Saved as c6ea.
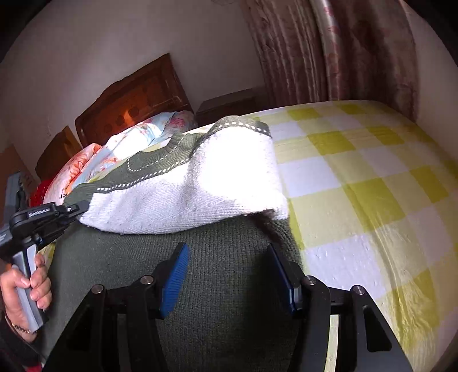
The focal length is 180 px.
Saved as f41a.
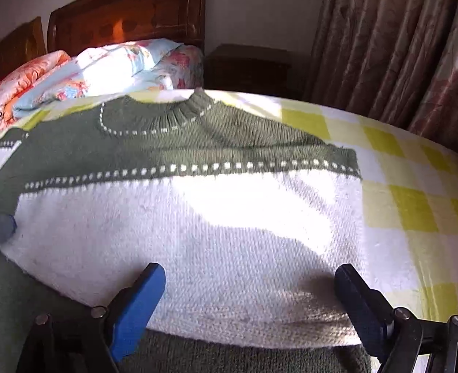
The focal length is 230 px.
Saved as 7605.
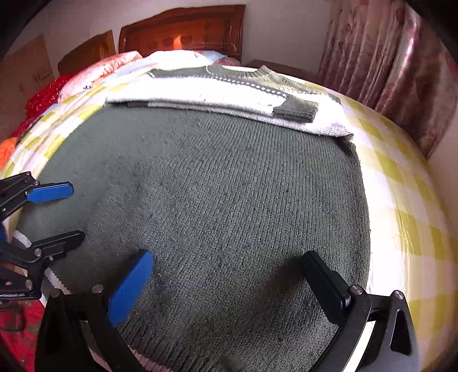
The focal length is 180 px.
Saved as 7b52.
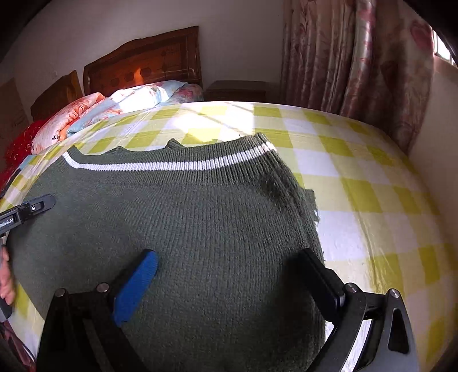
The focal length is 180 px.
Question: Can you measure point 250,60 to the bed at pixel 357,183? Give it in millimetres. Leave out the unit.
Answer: 1593

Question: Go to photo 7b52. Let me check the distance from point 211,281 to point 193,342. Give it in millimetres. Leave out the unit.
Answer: 44

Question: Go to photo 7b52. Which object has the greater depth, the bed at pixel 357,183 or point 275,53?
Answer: point 275,53

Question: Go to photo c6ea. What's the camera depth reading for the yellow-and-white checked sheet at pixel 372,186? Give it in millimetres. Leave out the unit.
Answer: 137

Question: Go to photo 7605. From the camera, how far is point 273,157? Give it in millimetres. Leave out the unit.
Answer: 159

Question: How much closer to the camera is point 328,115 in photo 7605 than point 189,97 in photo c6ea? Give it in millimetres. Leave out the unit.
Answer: 1273

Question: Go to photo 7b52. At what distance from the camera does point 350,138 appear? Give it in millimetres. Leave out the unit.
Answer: 272

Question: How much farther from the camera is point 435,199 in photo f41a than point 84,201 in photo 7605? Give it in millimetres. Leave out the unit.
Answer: 50

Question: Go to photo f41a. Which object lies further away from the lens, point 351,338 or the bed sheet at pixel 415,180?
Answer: bed sheet at pixel 415,180

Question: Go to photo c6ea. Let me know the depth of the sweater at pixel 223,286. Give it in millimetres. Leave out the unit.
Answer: 117

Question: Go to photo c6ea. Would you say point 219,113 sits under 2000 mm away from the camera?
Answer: Yes.

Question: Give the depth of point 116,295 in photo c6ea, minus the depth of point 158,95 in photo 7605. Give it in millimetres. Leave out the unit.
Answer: -144

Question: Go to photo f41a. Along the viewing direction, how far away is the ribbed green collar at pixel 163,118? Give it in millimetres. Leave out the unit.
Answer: 224

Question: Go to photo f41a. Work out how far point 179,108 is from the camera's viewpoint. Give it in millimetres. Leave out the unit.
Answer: 228

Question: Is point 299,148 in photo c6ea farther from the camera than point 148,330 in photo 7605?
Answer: Yes.

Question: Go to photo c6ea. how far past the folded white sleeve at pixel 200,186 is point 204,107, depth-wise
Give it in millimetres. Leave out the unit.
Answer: 1160

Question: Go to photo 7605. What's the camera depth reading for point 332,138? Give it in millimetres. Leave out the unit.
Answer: 184

